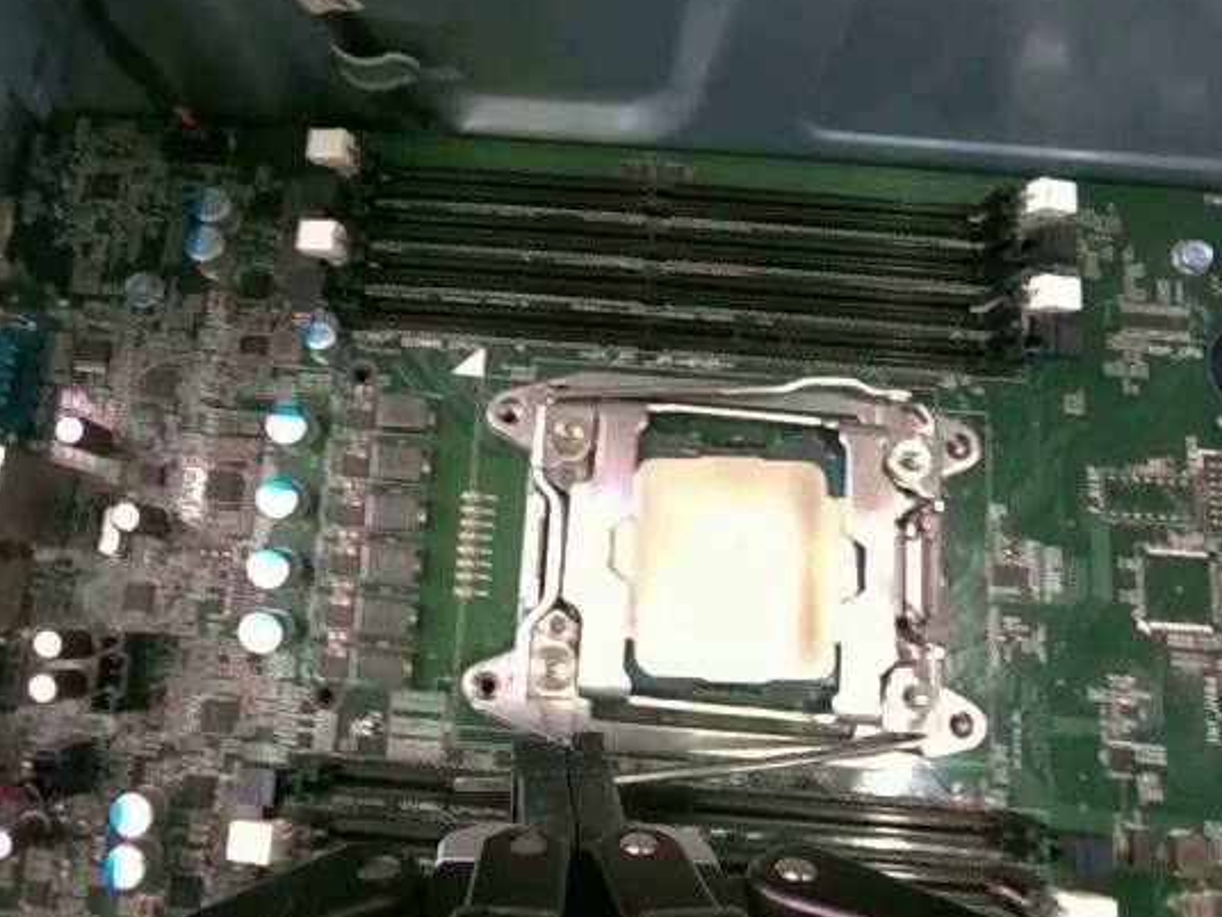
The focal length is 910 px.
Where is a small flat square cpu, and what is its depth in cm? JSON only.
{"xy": [728, 571], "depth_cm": 17.6}
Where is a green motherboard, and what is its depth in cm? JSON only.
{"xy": [1150, 400], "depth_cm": 19.0}
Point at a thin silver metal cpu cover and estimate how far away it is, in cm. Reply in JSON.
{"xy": [568, 537], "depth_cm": 18.0}
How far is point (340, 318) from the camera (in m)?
0.189
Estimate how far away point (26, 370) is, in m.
0.191
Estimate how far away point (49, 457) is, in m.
0.189
